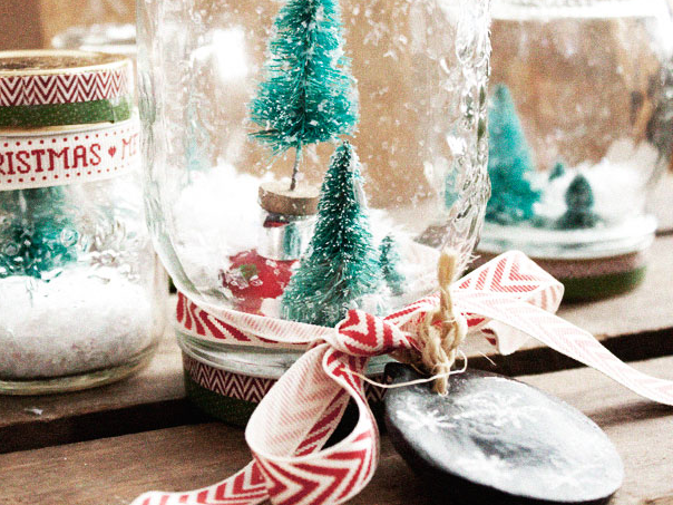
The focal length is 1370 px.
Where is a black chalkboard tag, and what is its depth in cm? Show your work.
Pixel: (500, 444)
Edge pixels: (384, 408), (621, 479)
Size in the image = sqrt((621 - 384)**2 + (479 - 408)**2) = 247 px
Physical size ~ 6.4 cm
Distance = focal length * physical size / size in the image = 1370 * 6.4 / 247 = 35.5 cm
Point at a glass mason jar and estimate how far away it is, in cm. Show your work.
Pixel: (44, 242)
Edge pixels: (40, 392), (44, 51)
Size in the image = sqrt((44 - 40)**2 + (392 - 51)**2) = 341 px
Physical size ~ 10.6 cm
Distance = focal length * physical size / size in the image = 1370 * 10.6 / 341 = 42.6 cm
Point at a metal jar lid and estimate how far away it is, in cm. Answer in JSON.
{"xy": [47, 90], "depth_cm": 41.0}
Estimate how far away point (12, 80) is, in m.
0.409
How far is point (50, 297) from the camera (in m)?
0.420
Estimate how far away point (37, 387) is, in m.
0.427
